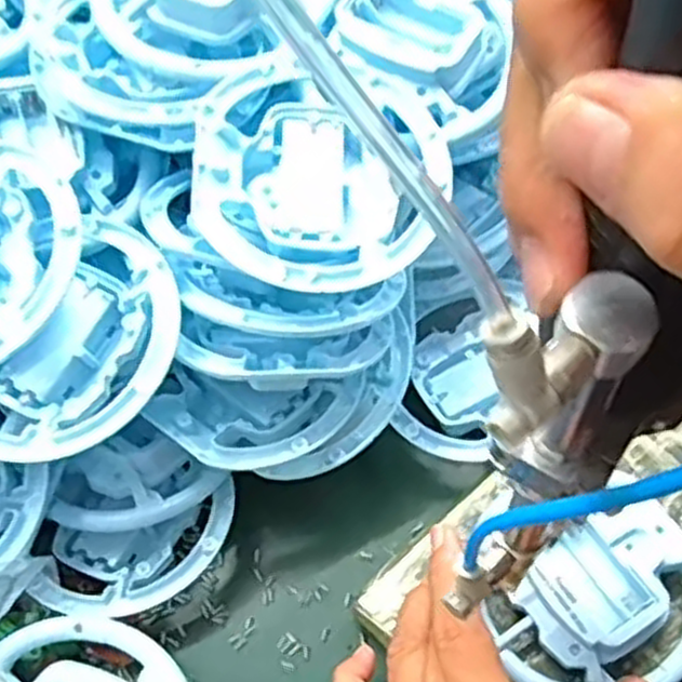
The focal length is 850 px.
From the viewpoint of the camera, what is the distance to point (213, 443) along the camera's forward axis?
36.4 centimetres

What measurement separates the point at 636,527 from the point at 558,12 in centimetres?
25.7

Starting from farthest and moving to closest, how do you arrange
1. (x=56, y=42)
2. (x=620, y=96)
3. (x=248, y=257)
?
1. (x=56, y=42)
2. (x=248, y=257)
3. (x=620, y=96)

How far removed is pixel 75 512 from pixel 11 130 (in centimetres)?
17.4

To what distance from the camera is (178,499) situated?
386 millimetres

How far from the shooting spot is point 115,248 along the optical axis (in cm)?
36.1

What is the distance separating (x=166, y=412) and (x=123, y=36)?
158mm

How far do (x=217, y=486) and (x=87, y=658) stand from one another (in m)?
0.096

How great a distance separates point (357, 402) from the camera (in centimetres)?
37.8

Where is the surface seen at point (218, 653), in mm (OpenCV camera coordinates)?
(-57, 145, 378)

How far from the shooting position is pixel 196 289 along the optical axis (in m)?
0.353

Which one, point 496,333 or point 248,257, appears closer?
point 496,333

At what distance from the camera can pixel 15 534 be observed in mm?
362

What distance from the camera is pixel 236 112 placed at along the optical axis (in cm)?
39.8

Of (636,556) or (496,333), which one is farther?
(636,556)

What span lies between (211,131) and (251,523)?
0.584 feet

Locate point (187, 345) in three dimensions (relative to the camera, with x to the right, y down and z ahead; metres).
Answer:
(-0.062, 0.003, 0.349)

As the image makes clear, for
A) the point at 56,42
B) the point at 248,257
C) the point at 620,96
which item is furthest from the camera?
the point at 56,42

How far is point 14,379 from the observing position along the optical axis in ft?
1.140

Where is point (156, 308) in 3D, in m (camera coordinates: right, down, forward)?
(-0.073, -0.011, 0.346)

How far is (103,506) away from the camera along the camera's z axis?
1.299 feet

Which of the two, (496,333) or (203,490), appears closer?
(496,333)

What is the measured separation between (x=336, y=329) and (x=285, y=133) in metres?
0.085
